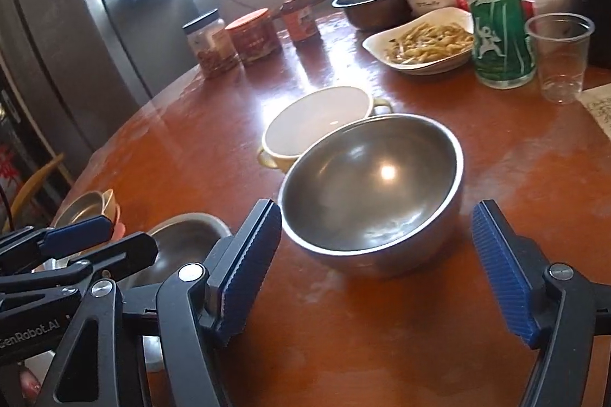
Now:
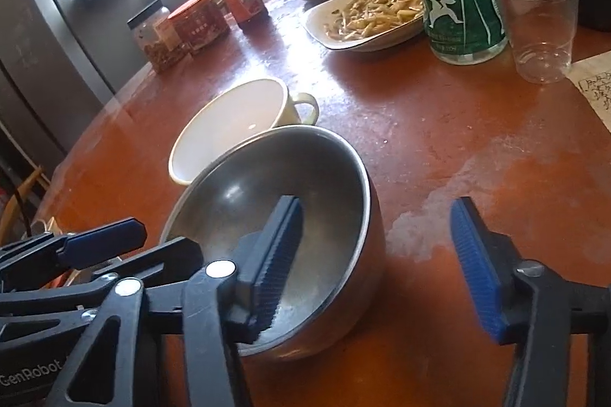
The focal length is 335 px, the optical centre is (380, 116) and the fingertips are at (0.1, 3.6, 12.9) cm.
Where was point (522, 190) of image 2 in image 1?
[548, 171]
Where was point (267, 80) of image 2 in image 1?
[349, 87]
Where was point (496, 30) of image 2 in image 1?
[527, 63]
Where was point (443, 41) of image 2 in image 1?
[487, 69]
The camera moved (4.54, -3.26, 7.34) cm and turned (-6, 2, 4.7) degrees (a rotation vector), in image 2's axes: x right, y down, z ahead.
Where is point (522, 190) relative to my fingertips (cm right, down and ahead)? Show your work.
Match in image 1: (548, 171)
Lens distortion: noticeable, but triangulation still works here
Corrected for the turn = (548, 171) rotated by (6, -2, -4.7) degrees = (535, 122)
Shift in y = 122 - 190 = -68 px
Pixels from centre = 122 - 116 = 6 px
Depth = (focal length * move down - pixels from centre * move ahead) / shift = (335 * (-3.26) - 6 * 7.34) / (-68) = (-1092.1 - 44.04) / (-68) = -1136.14 / (-68) = 16.7 cm
Right of the camera ≈ 7.7 cm
Down from the camera ≈ 4.0 cm
From the fingertips = (right, down, depth) - fingertips = (7.7, 4.0, 16.7) - (0.1, 3.6, 12.9) = (7.6, 0.4, 3.8) cm
Is that point where the fingertips would close? no
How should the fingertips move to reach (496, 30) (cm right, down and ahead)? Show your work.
Match in image 1: (527, 63)
Lens distortion: too large to triangulate
Depth by eye ≈ 24.4 cm
Right of the camera ≈ 9.0 cm
Down from the camera ≈ -6.7 cm
From the fingertips = (right, down, depth) - fingertips = (9.0, -6.7, 24.4) - (0.1, 3.6, 12.9) = (8.9, -10.3, 11.5) cm
Is that point where the fingertips would close? no
